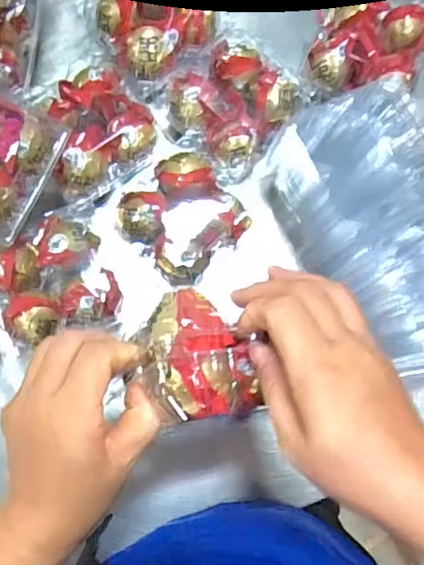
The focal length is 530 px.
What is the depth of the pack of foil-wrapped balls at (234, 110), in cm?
51.8
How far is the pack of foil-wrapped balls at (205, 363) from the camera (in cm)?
28.9
